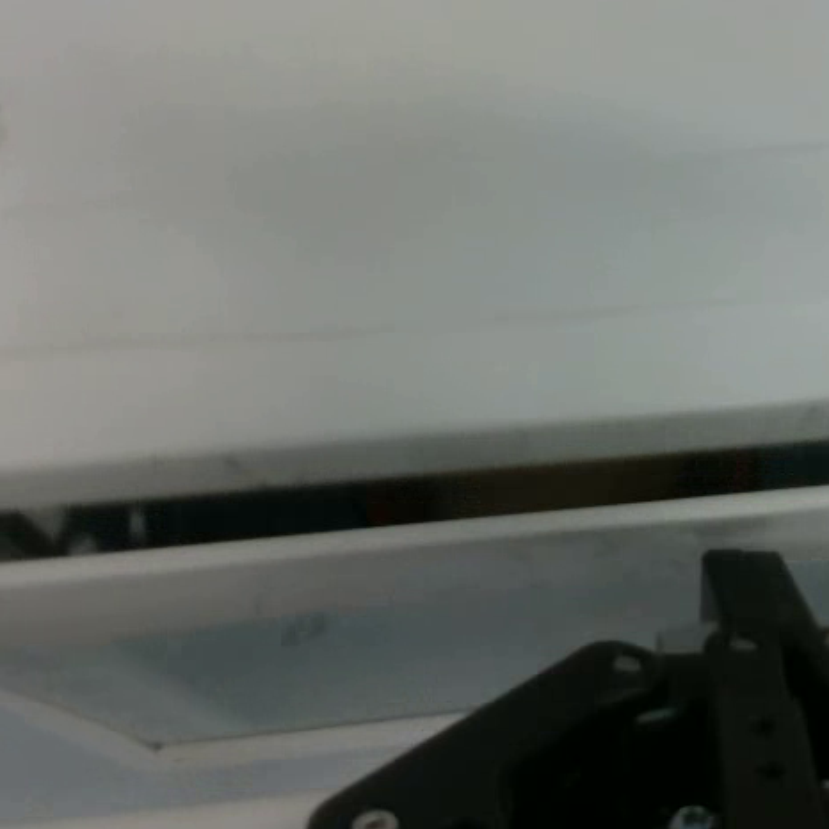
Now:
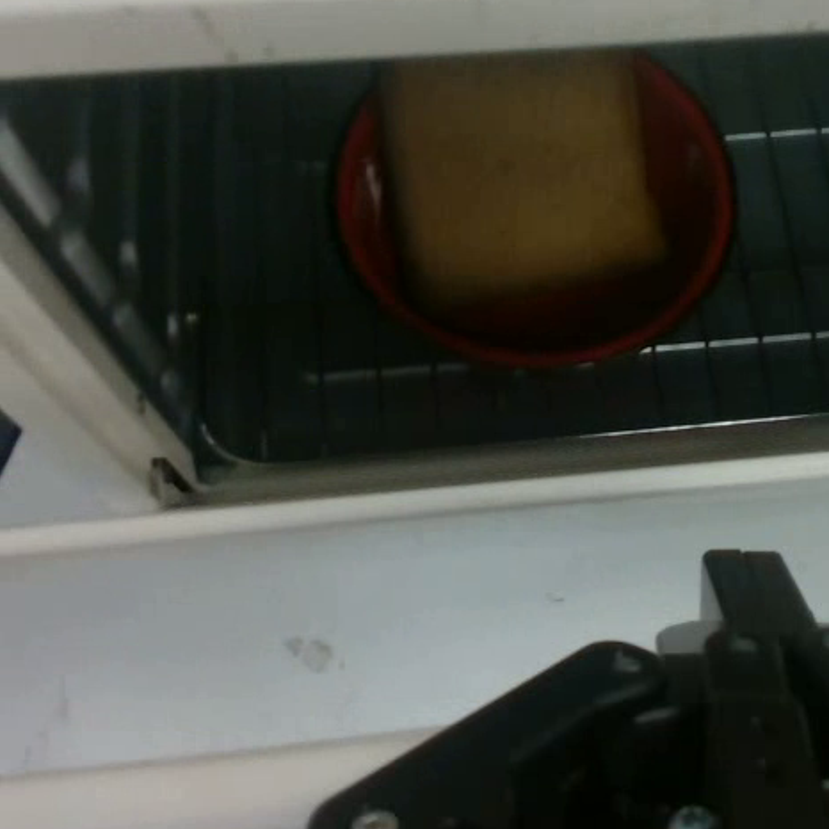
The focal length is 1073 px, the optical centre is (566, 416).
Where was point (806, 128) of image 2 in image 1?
hidden
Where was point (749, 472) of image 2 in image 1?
hidden
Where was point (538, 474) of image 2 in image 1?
hidden
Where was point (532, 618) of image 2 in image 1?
out of view
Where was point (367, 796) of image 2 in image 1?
on the gripper
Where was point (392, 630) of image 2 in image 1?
out of view
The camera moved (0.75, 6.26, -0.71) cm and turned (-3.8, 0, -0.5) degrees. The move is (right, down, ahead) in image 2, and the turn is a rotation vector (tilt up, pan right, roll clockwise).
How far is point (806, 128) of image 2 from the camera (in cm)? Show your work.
Match in image 1: hidden, so can't triangulate
Depth by eye ≈ 53.4 cm
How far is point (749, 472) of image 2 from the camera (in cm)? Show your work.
Match in image 1: hidden, so can't triangulate
Depth by eye ≈ 46.2 cm
